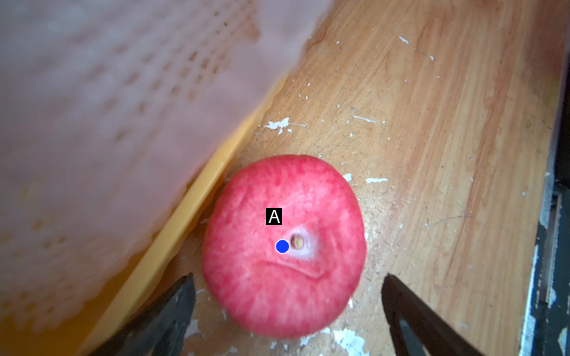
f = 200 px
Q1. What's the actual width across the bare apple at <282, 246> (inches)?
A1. about 2.4 in

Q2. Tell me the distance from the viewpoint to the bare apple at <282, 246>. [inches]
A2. about 3.0 in

